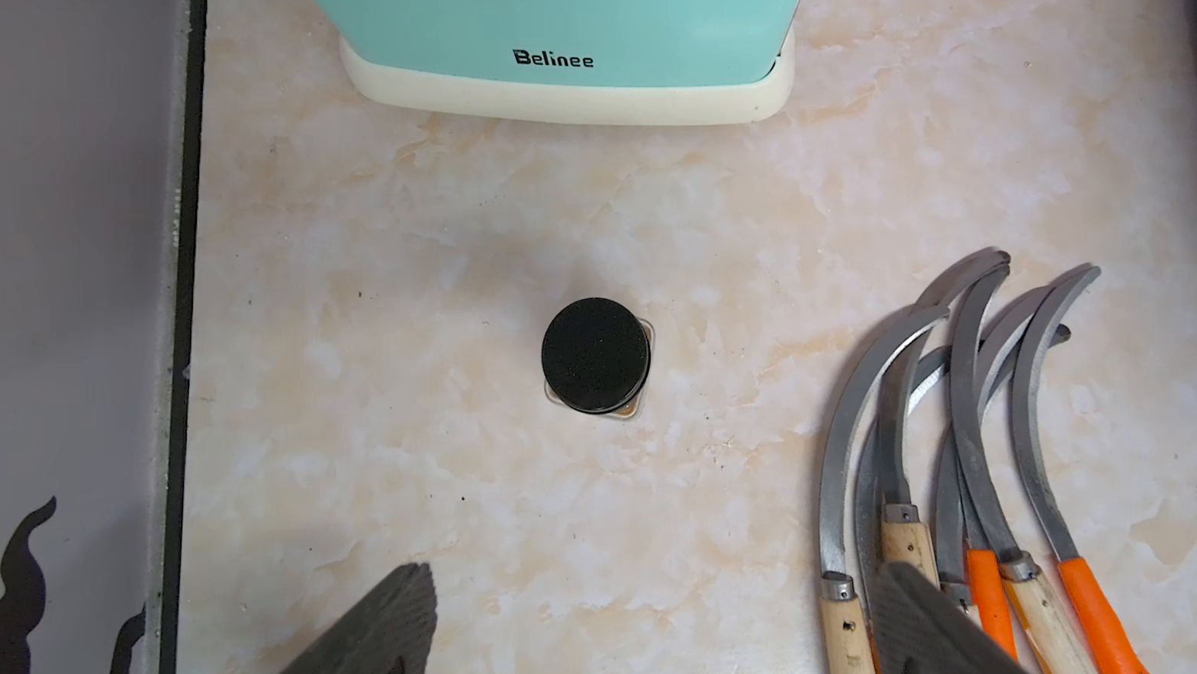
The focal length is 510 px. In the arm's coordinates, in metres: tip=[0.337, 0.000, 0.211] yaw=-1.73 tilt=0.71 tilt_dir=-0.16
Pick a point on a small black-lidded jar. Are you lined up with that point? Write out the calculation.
Small black-lidded jar: pixel (595, 354)
Going straight down, the gripper lands at: (647, 492)
Gap right in the image: about -0.020 m
Gap up in the image: about 0.057 m
Image right, in the arm's axes = (cos(yaw), sin(yaw)) = (cos(-1.73), sin(-1.73)) = (-0.159, -0.987)
Image up, in the arm's axes = (-sin(yaw), cos(yaw)) = (0.987, -0.159)
Move = gap right * image right + gap up * image up = -0.020 * (-0.159, -0.987) + 0.057 * (0.987, -0.159) = (0.059, 0.011) m
Target = tip + move = (0.337, 0.000) + (0.059, 0.011) = (0.396, 0.011) m
Distance to move = sqrt(0.059^2 + 0.011^2) = 0.060 m
Lined up (within 0.02 m)? 0.060 >= 0.02, so no
